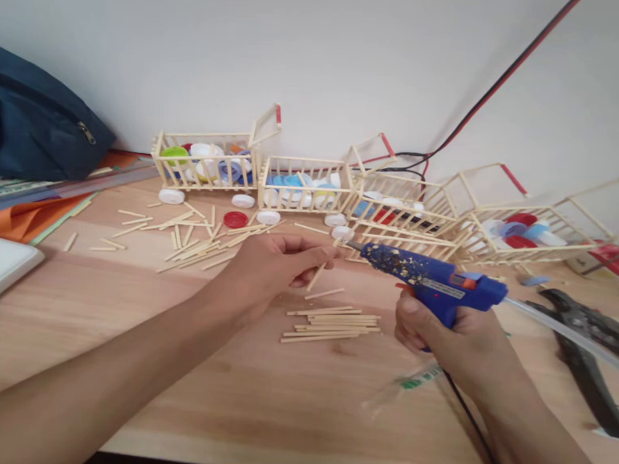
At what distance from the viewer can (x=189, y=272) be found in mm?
275

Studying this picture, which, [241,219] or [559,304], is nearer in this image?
[241,219]

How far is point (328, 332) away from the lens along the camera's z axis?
0.269 metres

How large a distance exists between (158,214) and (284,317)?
231 mm

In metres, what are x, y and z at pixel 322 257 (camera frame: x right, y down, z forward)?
(0.010, 0.029, 0.232)

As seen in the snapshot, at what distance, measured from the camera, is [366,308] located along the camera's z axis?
0.303m

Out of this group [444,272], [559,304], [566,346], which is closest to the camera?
[444,272]

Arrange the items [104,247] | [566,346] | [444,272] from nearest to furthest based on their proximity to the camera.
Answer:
[444,272] → [104,247] → [566,346]

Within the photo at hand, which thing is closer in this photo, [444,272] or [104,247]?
[444,272]

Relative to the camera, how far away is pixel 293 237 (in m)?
0.244

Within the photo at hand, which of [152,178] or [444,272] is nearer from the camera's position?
[444,272]

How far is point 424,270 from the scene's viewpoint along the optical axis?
0.670 feet

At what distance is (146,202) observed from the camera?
1.069ft

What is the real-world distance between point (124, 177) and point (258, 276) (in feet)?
1.036

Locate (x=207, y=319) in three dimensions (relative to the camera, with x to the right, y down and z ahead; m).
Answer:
(-0.067, 0.076, 0.164)

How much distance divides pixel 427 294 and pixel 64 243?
0.371m

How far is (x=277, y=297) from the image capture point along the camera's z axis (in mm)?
285

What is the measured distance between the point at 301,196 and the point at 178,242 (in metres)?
0.169

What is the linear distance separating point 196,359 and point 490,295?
0.683ft

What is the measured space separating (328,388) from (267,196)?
0.880 feet

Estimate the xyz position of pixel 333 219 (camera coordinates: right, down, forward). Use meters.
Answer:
(0.033, -0.024, 0.372)

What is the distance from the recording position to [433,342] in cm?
20.7

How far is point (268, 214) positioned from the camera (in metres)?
0.334
